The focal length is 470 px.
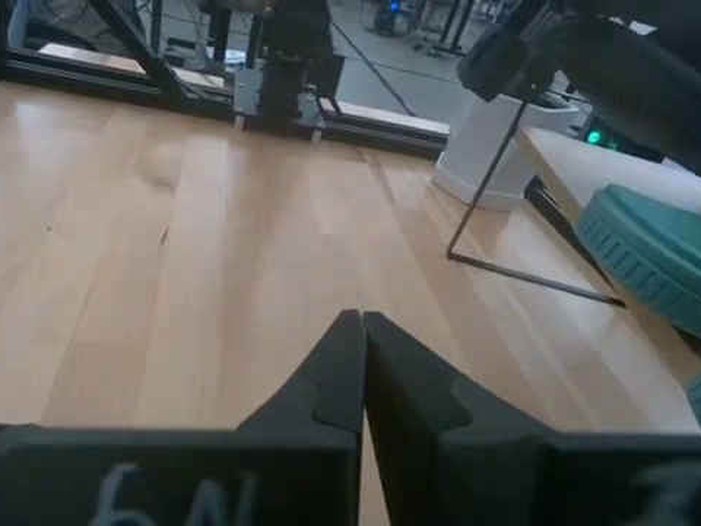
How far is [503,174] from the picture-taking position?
612 millimetres

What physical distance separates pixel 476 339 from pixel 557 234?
11.64 inches

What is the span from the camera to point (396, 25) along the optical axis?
15.456 feet

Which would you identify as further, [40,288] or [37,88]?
[37,88]

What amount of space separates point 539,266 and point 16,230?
0.513 m

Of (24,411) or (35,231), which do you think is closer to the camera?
(24,411)

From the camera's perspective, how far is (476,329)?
42.1 centimetres

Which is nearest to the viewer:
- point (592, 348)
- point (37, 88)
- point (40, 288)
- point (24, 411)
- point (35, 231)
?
point (24, 411)

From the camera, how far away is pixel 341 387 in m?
0.071

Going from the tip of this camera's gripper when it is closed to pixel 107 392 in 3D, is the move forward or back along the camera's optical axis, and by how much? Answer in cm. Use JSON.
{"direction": "forward", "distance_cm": 15.2}

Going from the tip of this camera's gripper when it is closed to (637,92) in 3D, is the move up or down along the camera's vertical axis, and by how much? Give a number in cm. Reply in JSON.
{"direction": "up", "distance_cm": 10.5}

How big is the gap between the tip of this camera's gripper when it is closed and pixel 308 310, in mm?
267

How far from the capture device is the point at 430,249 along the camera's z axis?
0.510 meters

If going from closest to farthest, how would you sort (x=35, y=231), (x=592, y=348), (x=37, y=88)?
1. (x=35, y=231)
2. (x=592, y=348)
3. (x=37, y=88)

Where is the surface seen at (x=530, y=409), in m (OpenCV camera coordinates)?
(0.131, 0.108, 0.360)

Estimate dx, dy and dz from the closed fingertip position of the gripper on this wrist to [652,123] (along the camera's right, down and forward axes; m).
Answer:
(0.155, -0.091, 0.149)

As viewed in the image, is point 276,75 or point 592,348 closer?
point 592,348

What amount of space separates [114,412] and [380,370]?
228mm

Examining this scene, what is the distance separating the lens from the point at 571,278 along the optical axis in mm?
549

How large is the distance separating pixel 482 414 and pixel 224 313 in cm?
29.9

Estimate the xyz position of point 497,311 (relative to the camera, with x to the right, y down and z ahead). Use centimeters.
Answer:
(13.4, 4.5, 45.1)

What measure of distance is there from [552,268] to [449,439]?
542 mm

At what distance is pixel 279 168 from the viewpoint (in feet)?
1.855

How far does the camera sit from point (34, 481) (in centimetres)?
3.3

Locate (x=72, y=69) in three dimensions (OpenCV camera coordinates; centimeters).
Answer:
(-36.2, -25.2, 58.3)

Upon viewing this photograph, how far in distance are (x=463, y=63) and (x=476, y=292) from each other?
0.804 ft

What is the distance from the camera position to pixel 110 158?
472 mm
